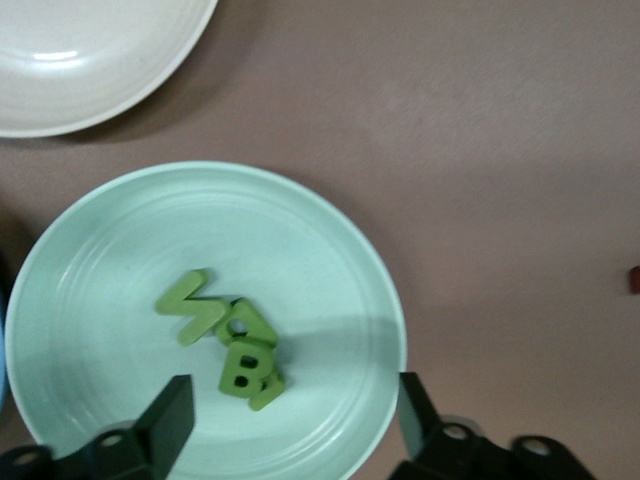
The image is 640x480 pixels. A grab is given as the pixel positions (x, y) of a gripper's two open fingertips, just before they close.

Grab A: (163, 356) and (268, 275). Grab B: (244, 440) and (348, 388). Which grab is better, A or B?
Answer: A

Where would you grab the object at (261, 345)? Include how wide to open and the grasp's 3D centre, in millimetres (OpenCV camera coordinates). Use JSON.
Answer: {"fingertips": [[181, 362], [315, 332]], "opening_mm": 76, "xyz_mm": [-40, 58, 212]}

